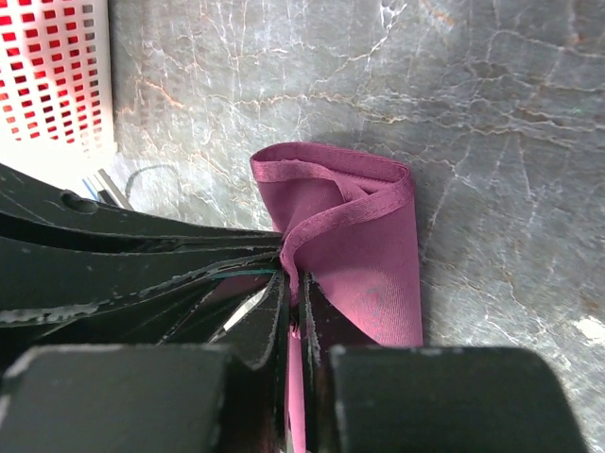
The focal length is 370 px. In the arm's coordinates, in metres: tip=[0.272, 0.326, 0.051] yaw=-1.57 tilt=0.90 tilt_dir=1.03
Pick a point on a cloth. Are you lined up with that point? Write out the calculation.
Cloth: pixel (371, 282)
Going straight down, the gripper lands at: (358, 246)
Error right in the picture ≈ 0.022 m
Error up in the picture ≈ -0.001 m
Picture right, in the arm's axes = (cos(yaw), sin(yaw)) = (cos(-1.57), sin(-1.57)) = (0.001, -1.000)
Picture up, in the arm's axes = (-sin(yaw), cos(yaw)) = (1.000, 0.001)
Move = error right × picture right + error up × picture up = 0.022 × (0.001, -1.000) + (-0.001) × (1.000, 0.001) = (-0.001, -0.022) m
Goal = tip + move = (0.272, 0.326) + (-0.001, -0.022) = (0.271, 0.304) m
Length of the move = √((-0.001)² + (-0.022)²) = 0.022 m
Lined up (within 0.02 m)? 0.022 ≥ 0.02, so no
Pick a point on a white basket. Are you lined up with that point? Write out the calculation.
White basket: pixel (55, 77)
Going straight down, the gripper lands at: (358, 246)
Error right in the picture ≈ -0.255 m
Error up in the picture ≈ 0.066 m
Picture right, in the arm's axes = (cos(yaw), sin(yaw)) = (cos(-1.57), sin(-1.57)) = (0.001, -1.000)
Picture up, in the arm's axes = (-sin(yaw), cos(yaw)) = (1.000, 0.001)
Move = error right × picture right + error up × picture up = -0.255 × (0.001, -1.000) + 0.066 × (1.000, 0.001) = (0.066, 0.255) m
Goal = tip + move = (0.272, 0.326) + (0.066, 0.255) = (0.338, 0.581) m
Length of the move = √(0.066² + 0.255²) = 0.263 m
Lined up (within 0.02 m)? 0.263 ≥ 0.02, so no
